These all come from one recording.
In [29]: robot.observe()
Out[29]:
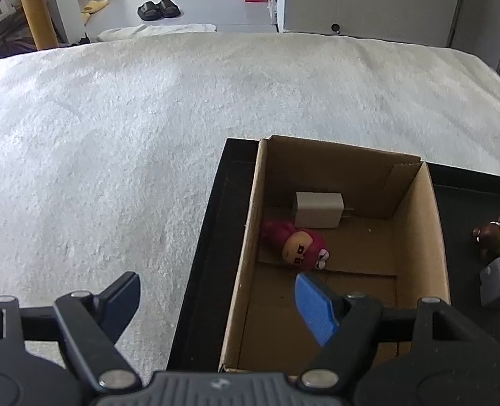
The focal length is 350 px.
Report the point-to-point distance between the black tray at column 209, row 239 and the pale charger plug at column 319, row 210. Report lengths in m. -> Approximately 0.111 metres
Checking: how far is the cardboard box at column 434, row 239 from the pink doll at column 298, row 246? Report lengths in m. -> Approximately 0.118 metres
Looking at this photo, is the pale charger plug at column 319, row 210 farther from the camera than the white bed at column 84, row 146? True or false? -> False
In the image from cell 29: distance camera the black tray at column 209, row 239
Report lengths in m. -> Approximately 0.340 metres
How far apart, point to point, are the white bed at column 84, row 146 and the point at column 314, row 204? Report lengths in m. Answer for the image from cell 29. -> Approximately 0.335 metres
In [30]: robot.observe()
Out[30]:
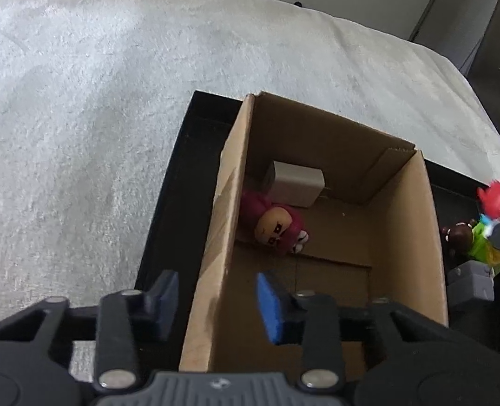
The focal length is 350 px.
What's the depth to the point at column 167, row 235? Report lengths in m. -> Approximately 0.269 metres
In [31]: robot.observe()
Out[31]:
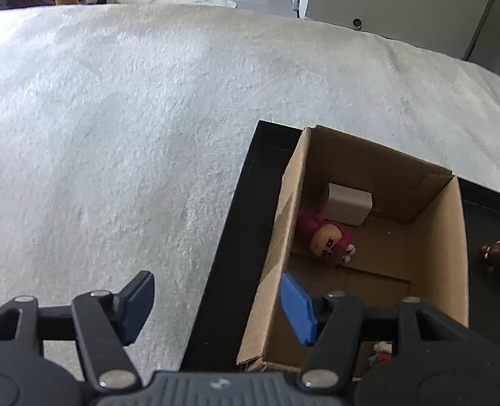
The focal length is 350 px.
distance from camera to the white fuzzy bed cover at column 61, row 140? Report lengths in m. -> Approximately 0.385 metres
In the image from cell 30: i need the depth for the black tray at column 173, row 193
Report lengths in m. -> Approximately 0.291 metres
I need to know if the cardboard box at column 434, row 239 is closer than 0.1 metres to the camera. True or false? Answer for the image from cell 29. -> False
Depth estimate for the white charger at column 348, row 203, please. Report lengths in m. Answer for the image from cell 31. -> Approximately 0.320 metres
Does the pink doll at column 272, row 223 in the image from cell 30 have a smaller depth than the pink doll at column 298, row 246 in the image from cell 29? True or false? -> True
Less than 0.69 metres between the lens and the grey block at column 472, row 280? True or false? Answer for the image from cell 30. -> True
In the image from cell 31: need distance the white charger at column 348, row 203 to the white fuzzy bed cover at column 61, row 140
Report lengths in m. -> Approximately 0.346 metres
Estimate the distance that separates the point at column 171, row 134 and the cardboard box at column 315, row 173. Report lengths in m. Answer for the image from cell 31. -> Approximately 0.187 metres
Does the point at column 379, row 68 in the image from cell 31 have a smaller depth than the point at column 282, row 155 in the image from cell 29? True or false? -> False
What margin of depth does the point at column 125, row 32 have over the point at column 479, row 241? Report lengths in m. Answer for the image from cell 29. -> Approximately 1.346 metres
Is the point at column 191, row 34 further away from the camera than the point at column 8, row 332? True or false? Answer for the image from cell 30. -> True
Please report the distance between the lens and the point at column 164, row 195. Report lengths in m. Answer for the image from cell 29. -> Approximately 0.389 metres
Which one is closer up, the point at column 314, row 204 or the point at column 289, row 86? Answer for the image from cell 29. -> The point at column 314, row 204
